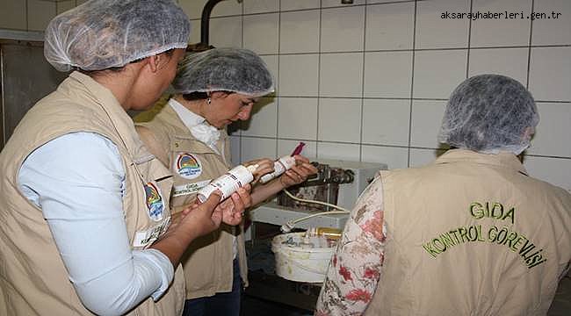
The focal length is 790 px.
Prompt: Say the depth of pixel column 509, row 136. [metres]
Response: 1.8 m.

Prompt: Say the depth of the beige inspection vest at column 186, row 185. [metres]
Response: 2.1 m.

Prompt: Say the depth of the squeeze bottle with nozzle at column 228, row 182. [metres]
Response: 1.9 m.

Prompt: Say the depth of the hair net on head at column 224, row 73. [metres]
Response: 2.2 m.

